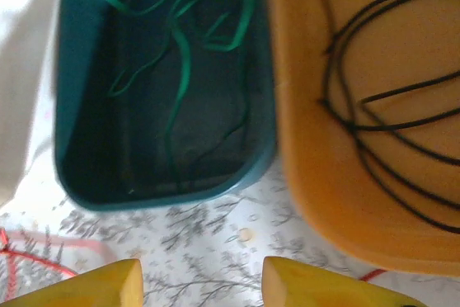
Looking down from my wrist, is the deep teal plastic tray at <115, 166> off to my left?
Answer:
Yes
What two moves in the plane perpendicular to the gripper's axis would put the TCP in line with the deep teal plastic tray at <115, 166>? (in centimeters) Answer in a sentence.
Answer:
The alignment correction needed for the deep teal plastic tray at <115, 166> in gripper coordinates is 7.2 cm left and 5.7 cm down.
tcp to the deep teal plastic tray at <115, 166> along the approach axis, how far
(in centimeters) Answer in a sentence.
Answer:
Along the gripper's pointing direction, the deep teal plastic tray at <115, 166> lies ahead of the fingertips by 17.7 cm.
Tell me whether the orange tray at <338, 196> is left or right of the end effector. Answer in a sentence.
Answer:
To bring the tool in line with the orange tray at <338, 196>, nudge it right.
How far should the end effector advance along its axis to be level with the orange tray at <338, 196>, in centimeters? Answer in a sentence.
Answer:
The forward offset of the orange tray at <338, 196> from the gripper's fingertips along the tool axis is 9.6 cm.
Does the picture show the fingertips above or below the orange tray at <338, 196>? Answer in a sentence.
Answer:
In the picture, the fingertips are below the orange tray at <338, 196>.
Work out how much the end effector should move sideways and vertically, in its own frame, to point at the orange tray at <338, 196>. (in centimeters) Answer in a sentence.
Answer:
In the gripper's own frame, pointing the fingers straight at the orange tray at <338, 196> calls for a shift of 8.5 cm right and 3.6 cm down.
